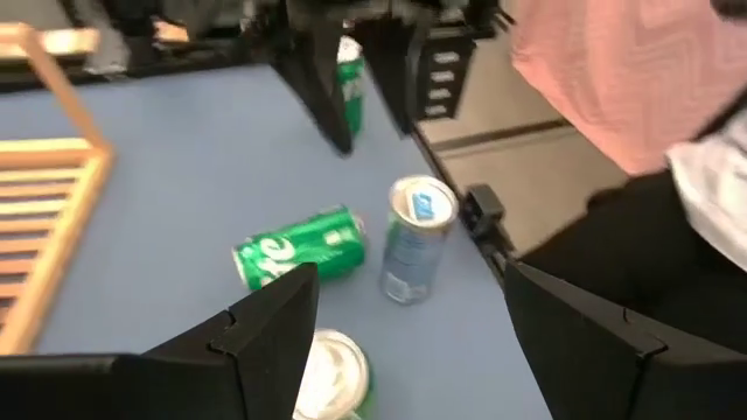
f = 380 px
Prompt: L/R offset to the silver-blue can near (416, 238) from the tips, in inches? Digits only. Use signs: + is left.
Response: -0.8

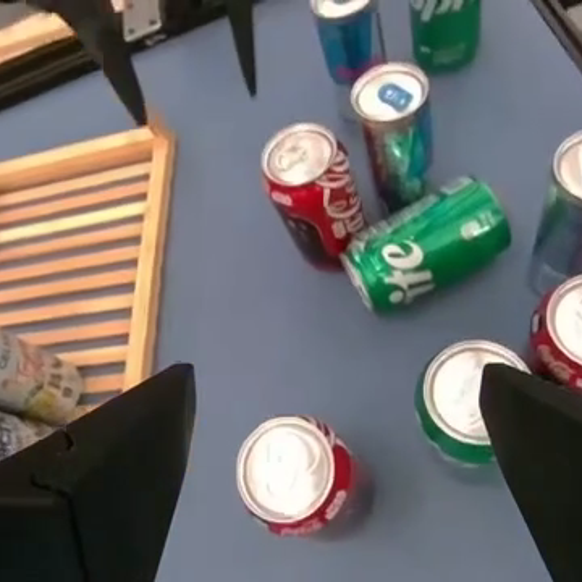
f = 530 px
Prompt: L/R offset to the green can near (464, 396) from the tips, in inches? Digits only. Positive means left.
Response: -3.2

